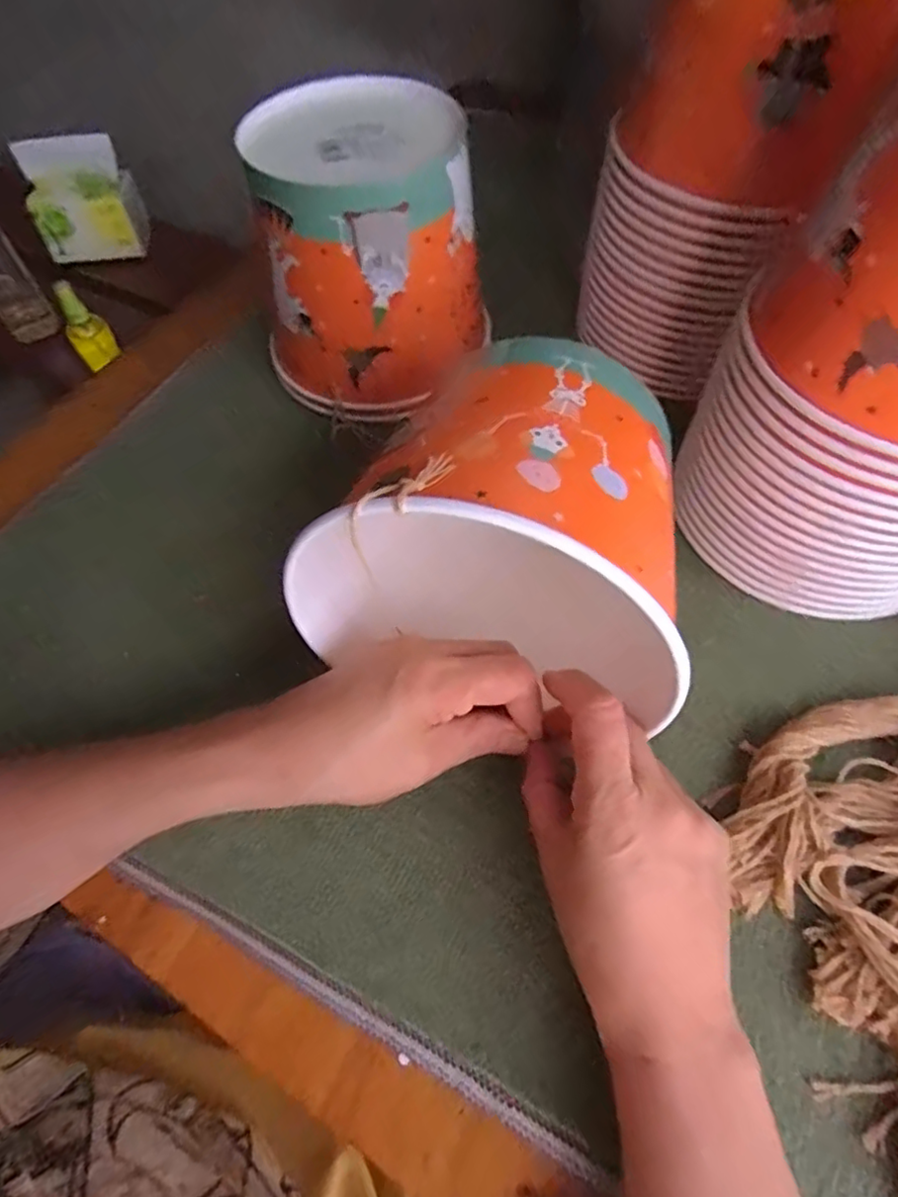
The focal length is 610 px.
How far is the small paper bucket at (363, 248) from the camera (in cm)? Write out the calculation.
Opposite edges: (365, 74), (365, 422)
Physical span ~ 22.4 cm
Apparent span = 422 - 74 = 348 px
Distance from the camera = focal length * physical span / apparent span = 610 * 22.4 / 348 = 39.3 cm
